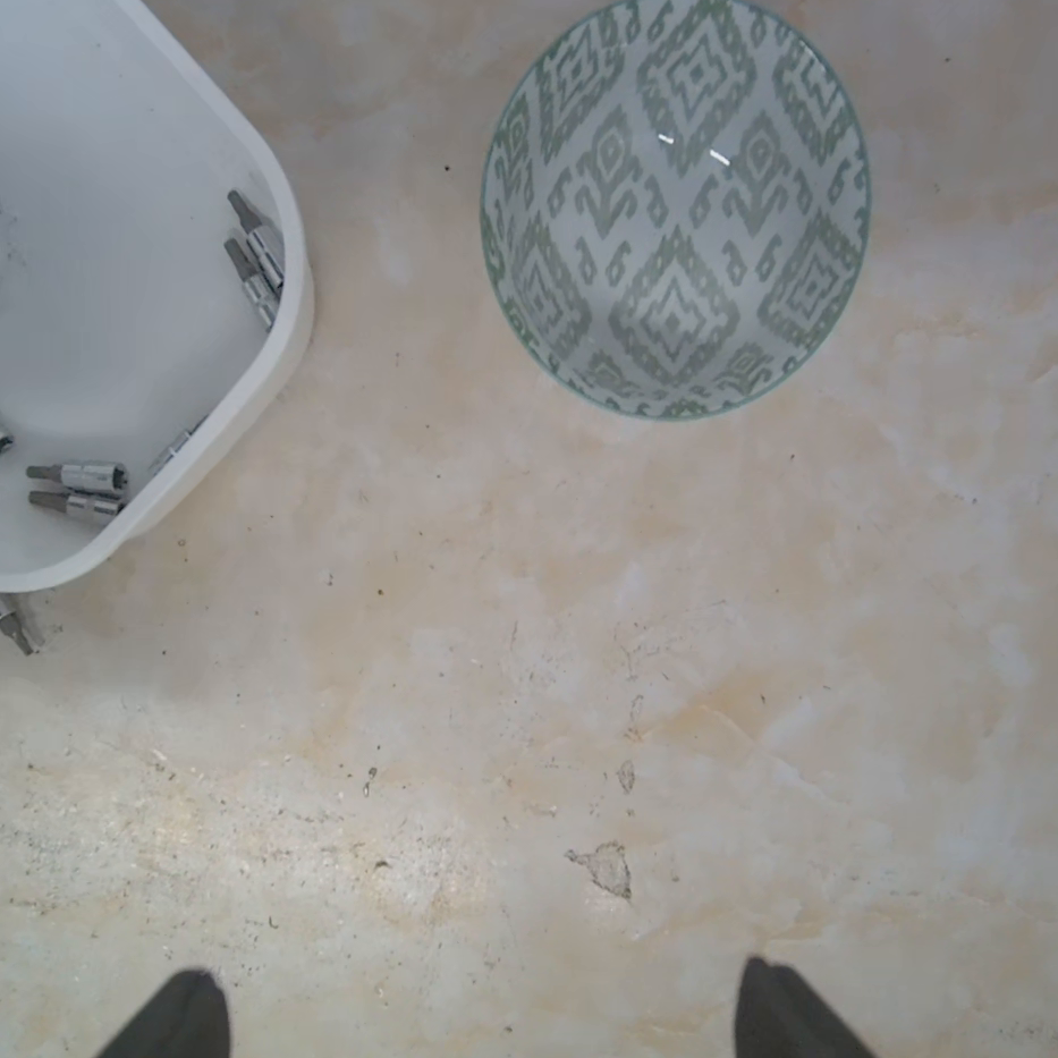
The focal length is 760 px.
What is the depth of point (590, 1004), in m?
0.316
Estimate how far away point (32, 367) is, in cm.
29.8
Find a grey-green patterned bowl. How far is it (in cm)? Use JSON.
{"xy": [676, 167], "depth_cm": 27.3}
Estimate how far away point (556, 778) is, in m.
0.308
